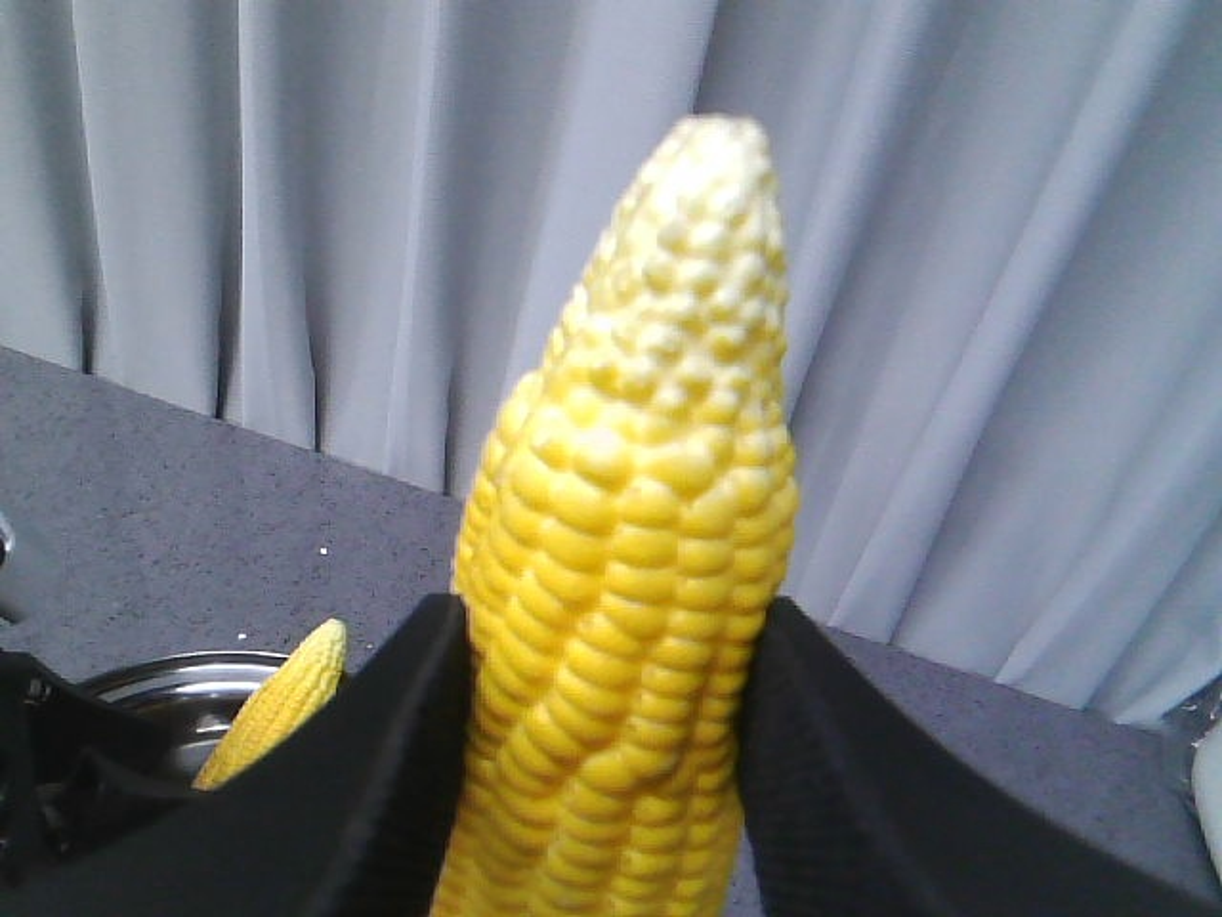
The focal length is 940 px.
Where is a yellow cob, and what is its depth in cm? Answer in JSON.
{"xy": [625, 539], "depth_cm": 9.7}
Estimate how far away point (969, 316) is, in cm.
59.6
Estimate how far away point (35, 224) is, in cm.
72.9
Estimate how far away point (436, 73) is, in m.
0.569
